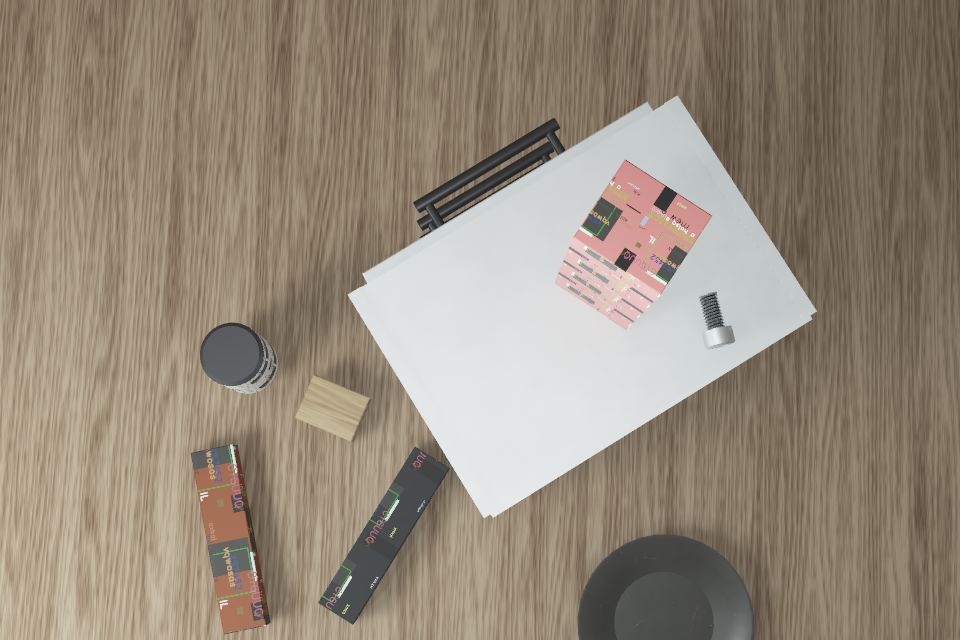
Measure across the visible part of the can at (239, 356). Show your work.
Actual span ≈ 6.3 cm
Endpoints: (221, 384), (255, 333)
Apparent span = √((255 − 221)² + (384 − 333)²) = 61 px
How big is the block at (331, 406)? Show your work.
Actual span ≈ 6.9 cm
Endpoints: (304, 395), (362, 420)
Apparent span = √((362 − 304)² + (420 − 395)²) = 63 px
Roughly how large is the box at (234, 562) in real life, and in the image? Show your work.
Actual span ≈ 19.6 cm
Endpoints: (213, 448), (247, 629)
Apparent span = √((247 − 213)² + (629 − 448)²) = 184 px
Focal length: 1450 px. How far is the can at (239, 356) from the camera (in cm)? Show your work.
Distance = focal length × actual span / apparent span = 1450 × 6.3 / 61 = 149.8 cm
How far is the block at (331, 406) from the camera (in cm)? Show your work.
Distance = focal length × actual span / apparent span = 1450 × 6.9 / 63 = 158.8 cm
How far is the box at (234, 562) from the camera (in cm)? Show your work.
Distance = focal length × actual span / apparent span = 1450 × 19.6 / 184 = 154.5 cm
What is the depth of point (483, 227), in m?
1.19
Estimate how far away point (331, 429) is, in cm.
157.1
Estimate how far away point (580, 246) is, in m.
0.98
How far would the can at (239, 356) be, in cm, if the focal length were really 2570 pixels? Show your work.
Distance = focal length × actual span / apparent span = 2570 × 6.3 / 61 = 265.4 cm
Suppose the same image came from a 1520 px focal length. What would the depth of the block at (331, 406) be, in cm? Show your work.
Distance = focal length × actual span / apparent span = 1520 × 6.9 / 63 = 166.5 cm
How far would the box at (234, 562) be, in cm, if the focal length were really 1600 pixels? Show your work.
Distance = focal length × actual span / apparent span = 1600 × 19.6 / 184 = 170.4 cm
